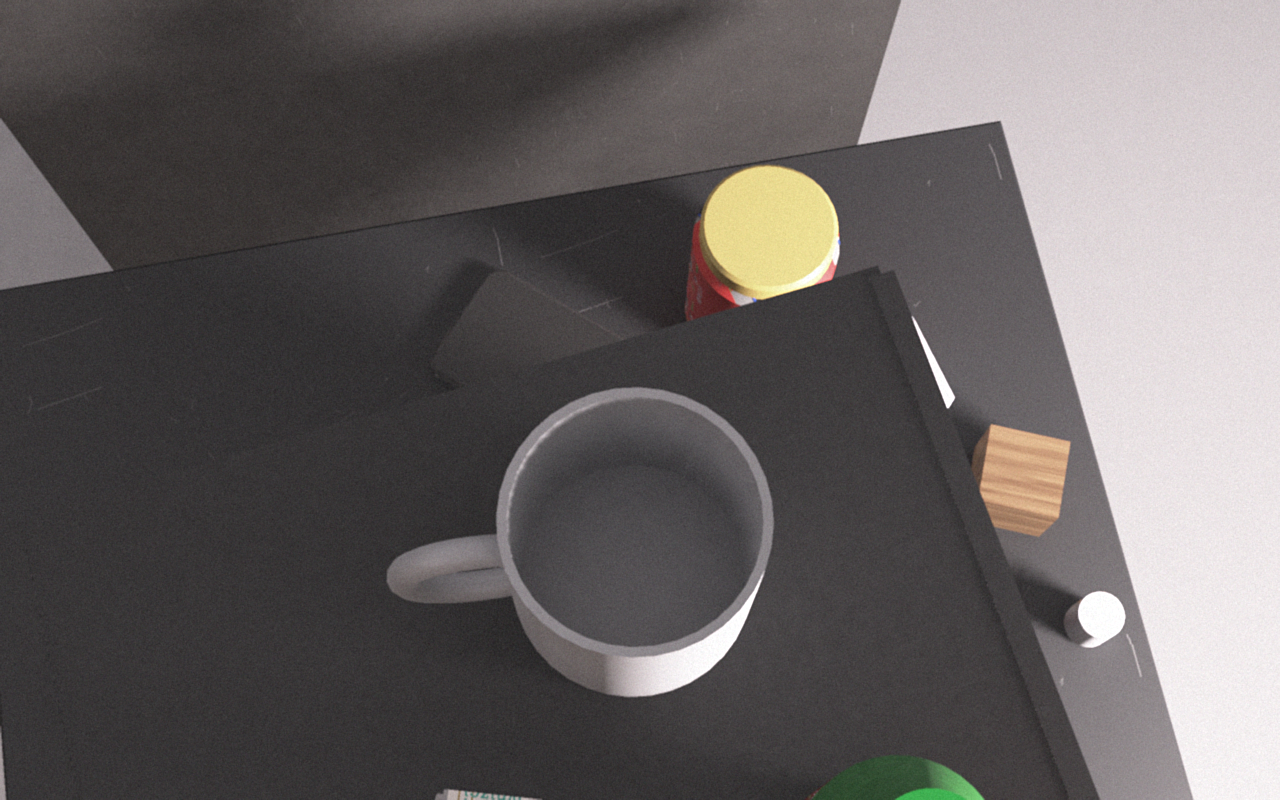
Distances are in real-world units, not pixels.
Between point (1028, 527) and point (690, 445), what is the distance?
41.4 centimetres

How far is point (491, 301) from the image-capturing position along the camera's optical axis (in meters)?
0.944

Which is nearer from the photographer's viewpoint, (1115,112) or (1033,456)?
(1033,456)

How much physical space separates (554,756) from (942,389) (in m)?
0.402

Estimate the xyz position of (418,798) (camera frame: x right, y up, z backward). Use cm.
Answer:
(-7.2, -12.9, -55.0)

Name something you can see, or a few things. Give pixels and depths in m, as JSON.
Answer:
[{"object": "mug", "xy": [617, 542], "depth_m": 0.573}, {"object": "block", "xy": [1020, 478], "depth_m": 0.882}]

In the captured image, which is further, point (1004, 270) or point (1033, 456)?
point (1004, 270)

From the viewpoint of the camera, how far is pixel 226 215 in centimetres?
132.0

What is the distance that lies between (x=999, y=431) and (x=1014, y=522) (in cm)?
5.1

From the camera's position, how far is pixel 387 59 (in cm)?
114.5

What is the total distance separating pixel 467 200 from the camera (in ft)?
4.519

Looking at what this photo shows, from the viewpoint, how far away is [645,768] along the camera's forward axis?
554 millimetres

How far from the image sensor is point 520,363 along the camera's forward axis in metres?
0.933

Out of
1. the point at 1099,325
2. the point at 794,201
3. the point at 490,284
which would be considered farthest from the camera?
the point at 1099,325

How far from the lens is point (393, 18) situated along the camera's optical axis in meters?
1.098

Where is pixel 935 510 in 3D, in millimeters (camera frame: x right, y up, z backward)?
(101, -38, -582)

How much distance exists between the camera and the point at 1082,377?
6.173 feet

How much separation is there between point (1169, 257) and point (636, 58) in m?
0.942
